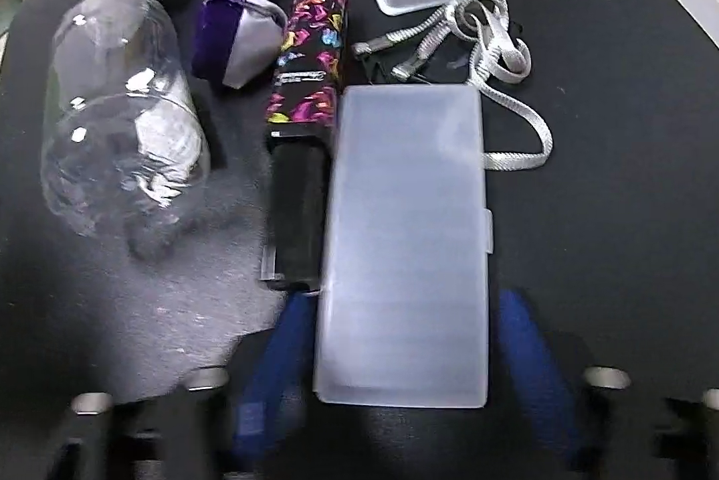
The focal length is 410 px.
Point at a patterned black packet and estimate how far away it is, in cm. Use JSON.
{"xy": [309, 57], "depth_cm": 13.7}
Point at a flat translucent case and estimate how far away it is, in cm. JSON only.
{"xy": [409, 238], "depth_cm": 12.0}
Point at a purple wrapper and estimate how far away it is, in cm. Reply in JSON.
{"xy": [227, 37], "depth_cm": 13.8}
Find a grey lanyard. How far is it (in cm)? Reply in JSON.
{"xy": [490, 57], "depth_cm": 15.0}
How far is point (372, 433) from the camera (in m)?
0.108
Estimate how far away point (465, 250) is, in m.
0.118
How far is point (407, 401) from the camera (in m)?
0.104
